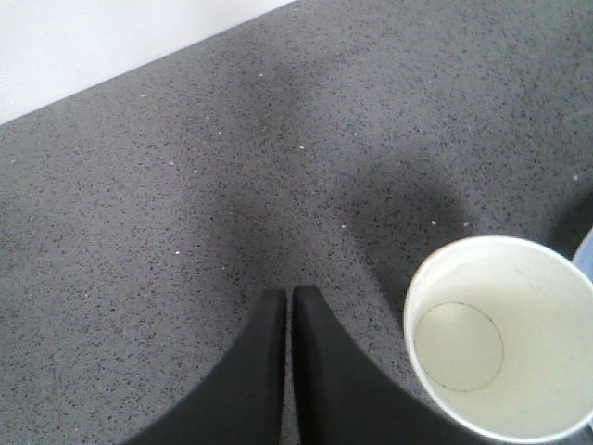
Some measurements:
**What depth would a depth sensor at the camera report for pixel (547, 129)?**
36.2 cm.

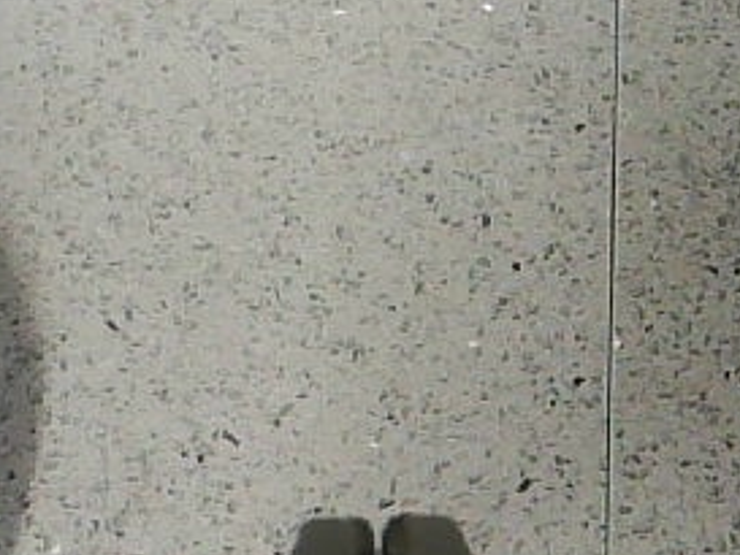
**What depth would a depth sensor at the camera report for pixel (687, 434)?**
30.7 cm.

